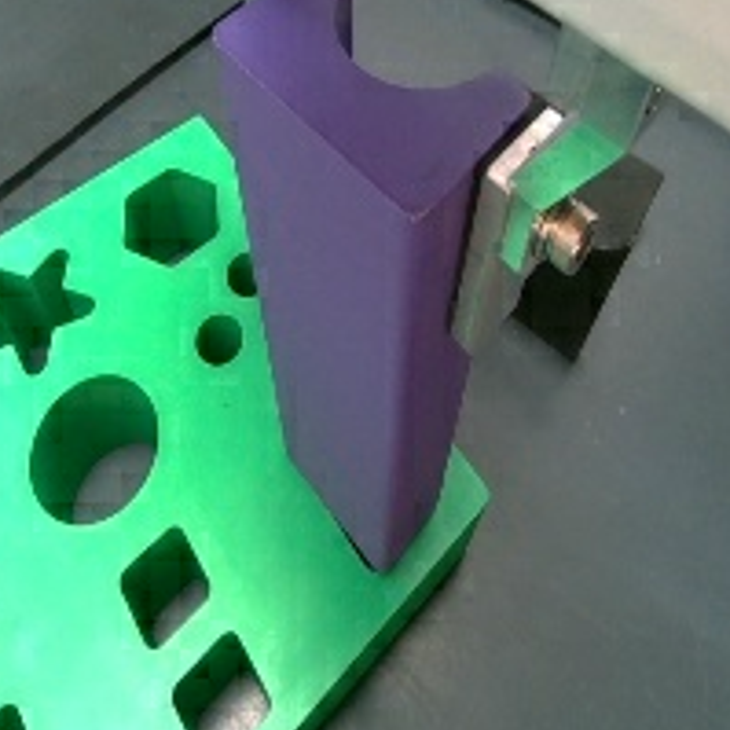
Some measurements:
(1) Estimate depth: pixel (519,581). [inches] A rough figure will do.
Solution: ~11 inches
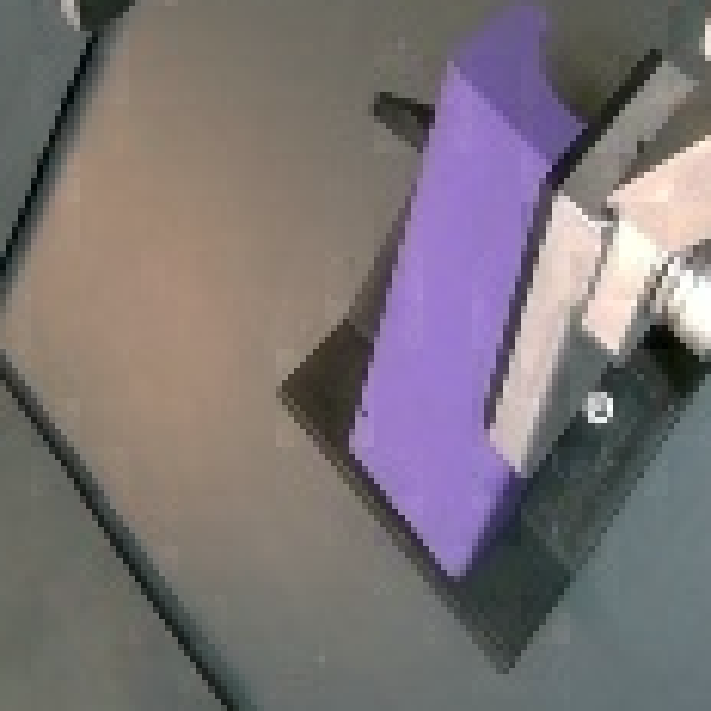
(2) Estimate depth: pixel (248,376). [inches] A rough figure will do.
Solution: ~17 inches
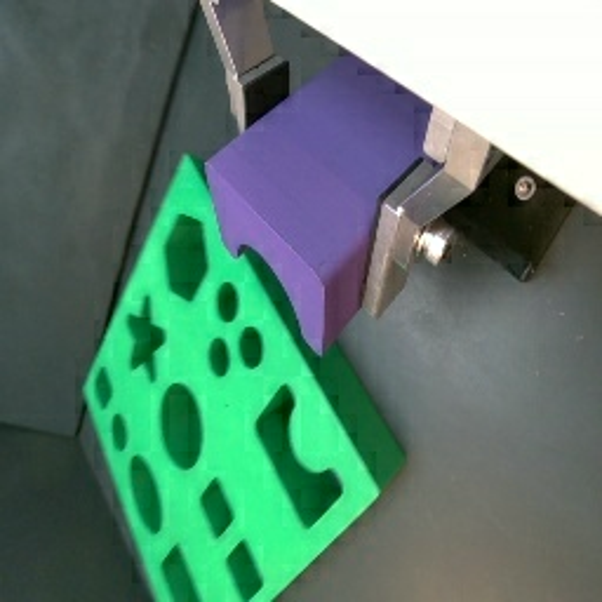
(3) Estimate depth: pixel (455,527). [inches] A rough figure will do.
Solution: ~9 inches
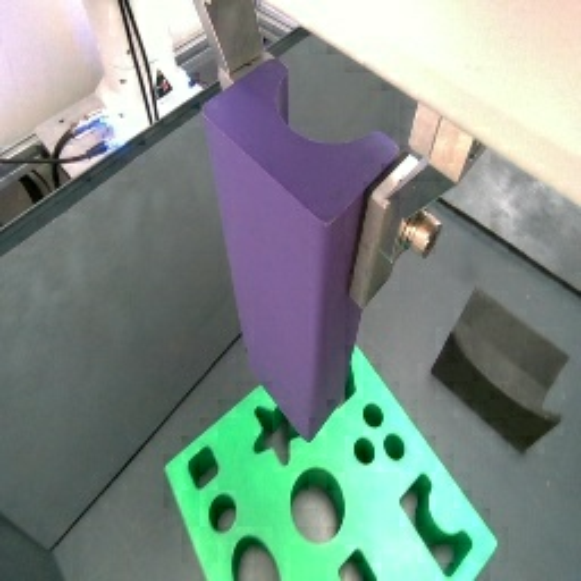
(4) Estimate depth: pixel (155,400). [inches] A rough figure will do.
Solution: ~16 inches
